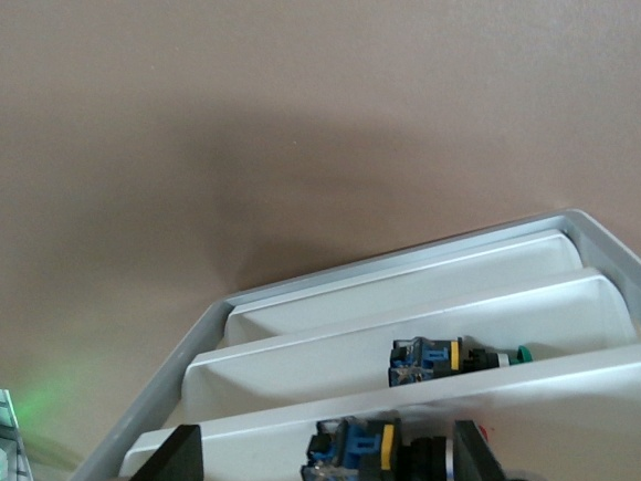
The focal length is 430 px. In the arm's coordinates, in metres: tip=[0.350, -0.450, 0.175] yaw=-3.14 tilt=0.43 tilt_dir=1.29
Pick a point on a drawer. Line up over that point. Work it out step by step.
Drawer: pixel (574, 414)
Spot straight below the gripper: (372, 239)
Error right in the picture ≈ 0.096 m
Error up in the picture ≈ -0.002 m
Picture right, in the arm's axes = (cos(yaw), sin(yaw)) = (cos(-3.14), sin(-3.14)) = (-1.000, -0.002)
Picture up, in the arm's axes = (-sin(yaw), cos(yaw)) = (0.002, -1.000)
Move = error right × picture right + error up × picture up = 0.096 × (-1.000, -0.002) + (-0.002) × (0.002, -1.000) = (-0.096, 0.002) m
Goal = tip + move = (0.350, -0.450) + (-0.096, 0.002) = (0.254, -0.448) m
Length of the move = √((-0.096)² + 0.002²) = 0.096 m
Lined up before moving (within 0.02 m)? 0.096 ≥ 0.02, so no
